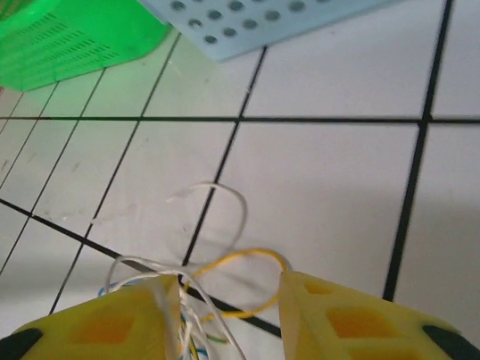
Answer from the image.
Query: Which side border of the image, left or right, has more space between it and the green basket at (45,20)?
Result: right
Query: If you covered the left half of this photo with your hand, would most of the green basket at (45,20) still be visible?
Result: no
